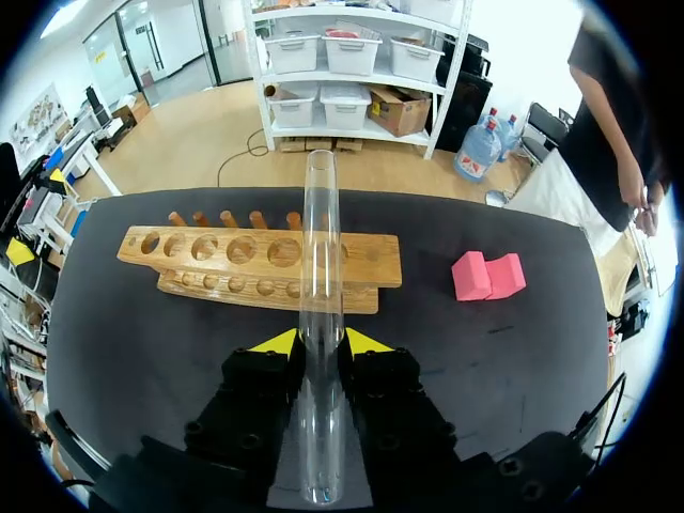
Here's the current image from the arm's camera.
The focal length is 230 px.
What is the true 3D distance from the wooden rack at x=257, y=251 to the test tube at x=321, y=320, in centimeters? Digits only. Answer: 7.1
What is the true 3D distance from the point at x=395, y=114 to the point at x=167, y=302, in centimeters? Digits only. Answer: 145.8
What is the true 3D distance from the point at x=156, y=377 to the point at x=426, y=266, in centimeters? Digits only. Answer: 32.7
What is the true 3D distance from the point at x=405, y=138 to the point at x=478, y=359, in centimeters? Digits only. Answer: 148.8
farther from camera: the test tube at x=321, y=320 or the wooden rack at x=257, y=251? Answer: wooden rack
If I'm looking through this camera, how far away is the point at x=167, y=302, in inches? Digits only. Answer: 8.1
